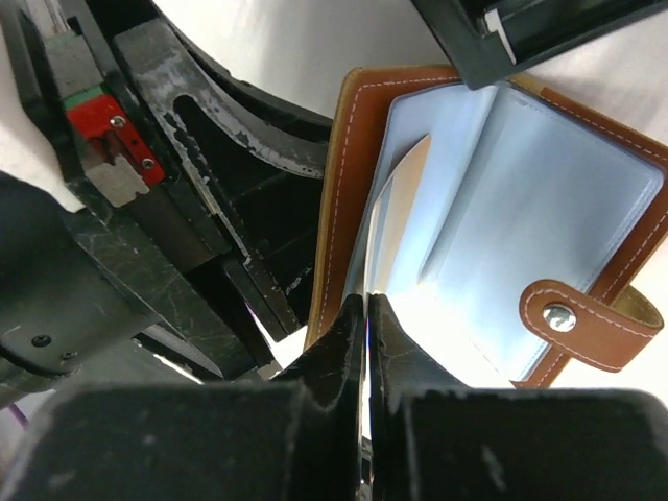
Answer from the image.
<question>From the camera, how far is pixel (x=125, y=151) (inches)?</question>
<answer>Roughly 3.4 inches from the viewpoint.</answer>
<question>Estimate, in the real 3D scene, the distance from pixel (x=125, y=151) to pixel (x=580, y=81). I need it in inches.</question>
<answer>Roughly 5.8 inches.</answer>
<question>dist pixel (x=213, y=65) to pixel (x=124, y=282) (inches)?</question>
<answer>Close to 2.8 inches.</answer>
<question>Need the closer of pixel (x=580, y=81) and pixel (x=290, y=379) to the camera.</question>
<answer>Pixel (x=290, y=379), it seems.</answer>
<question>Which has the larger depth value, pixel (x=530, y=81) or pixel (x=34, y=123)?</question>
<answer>That would be pixel (x=530, y=81).</answer>
